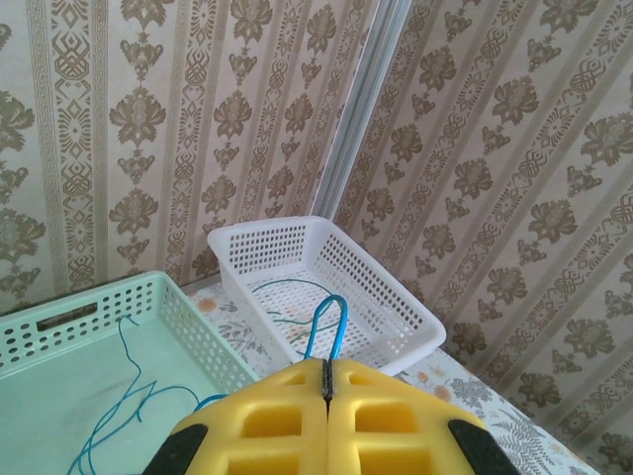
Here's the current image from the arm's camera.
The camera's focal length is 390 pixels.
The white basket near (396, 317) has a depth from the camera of 65.2 cm.
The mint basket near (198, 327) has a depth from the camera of 51.3 cm.
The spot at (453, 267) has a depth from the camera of 72.0 cm.
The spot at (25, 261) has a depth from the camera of 45.1 cm.
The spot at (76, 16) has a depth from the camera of 35.9 cm.
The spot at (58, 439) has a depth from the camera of 41.4 cm.
